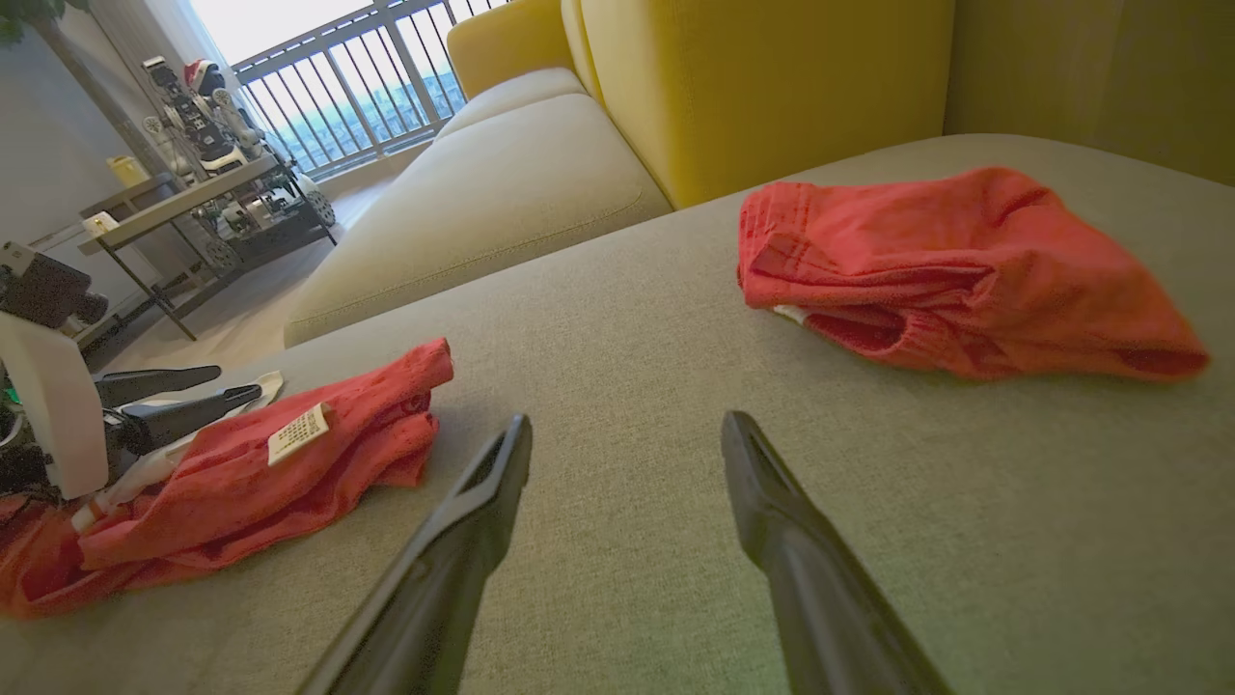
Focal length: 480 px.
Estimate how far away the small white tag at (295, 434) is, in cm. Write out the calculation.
Physical size ≈ 2.8 cm
Edge pixels: (268, 453), (324, 416)
Size in the image = sqrt((324 - 268)^2 + (453 - 416)^2) = 67 px
Distance from the camera = focal length * physical size / size in the image = 480 * 2.8 / 67 = 20.1 cm
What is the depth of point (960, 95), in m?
0.503
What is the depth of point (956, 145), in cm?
41.1
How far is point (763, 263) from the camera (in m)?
0.203
